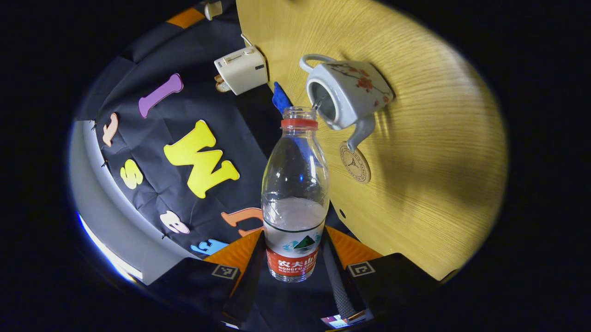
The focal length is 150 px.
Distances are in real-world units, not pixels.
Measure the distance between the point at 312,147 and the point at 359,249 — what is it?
0.097 m

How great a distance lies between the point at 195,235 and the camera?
75.9 cm

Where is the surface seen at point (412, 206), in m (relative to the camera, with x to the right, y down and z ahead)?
(0.188, 0.068, 0.176)

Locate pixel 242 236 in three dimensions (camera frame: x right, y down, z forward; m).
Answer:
(-0.323, 0.461, 0.771)

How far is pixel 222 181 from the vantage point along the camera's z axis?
0.652 metres

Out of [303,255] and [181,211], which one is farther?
[181,211]

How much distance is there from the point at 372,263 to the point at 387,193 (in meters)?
0.216

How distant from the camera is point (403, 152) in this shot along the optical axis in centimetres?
15.3

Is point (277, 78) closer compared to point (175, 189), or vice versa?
point (277, 78)

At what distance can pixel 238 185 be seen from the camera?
2.177 ft

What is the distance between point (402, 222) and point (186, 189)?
0.915m

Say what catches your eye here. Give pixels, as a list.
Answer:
- clear water bottle [295,184]
- round coaster [354,162]
- white flowered teapot [346,92]

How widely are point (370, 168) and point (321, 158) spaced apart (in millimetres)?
190

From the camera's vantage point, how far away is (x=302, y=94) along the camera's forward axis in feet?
1.172

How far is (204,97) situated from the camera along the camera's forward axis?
1.694 ft

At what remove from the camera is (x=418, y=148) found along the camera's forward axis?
0.404 feet

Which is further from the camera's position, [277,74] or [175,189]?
[175,189]

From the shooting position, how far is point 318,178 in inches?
4.20
